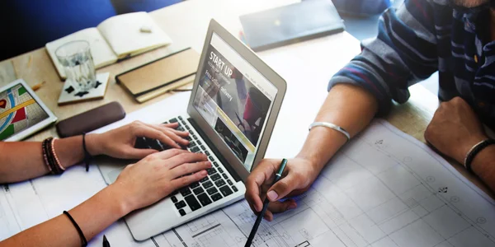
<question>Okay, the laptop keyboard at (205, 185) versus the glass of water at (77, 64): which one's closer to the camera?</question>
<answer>laptop keyboard</answer>
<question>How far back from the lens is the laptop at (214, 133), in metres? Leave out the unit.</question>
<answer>1.231</answer>
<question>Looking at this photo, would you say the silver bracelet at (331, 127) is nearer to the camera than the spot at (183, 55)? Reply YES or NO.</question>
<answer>YES</answer>
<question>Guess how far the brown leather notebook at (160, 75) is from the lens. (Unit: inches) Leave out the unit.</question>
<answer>55.9</answer>
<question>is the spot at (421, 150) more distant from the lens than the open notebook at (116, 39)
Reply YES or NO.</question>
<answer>NO</answer>
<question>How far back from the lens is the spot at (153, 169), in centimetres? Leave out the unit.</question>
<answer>116.9</answer>
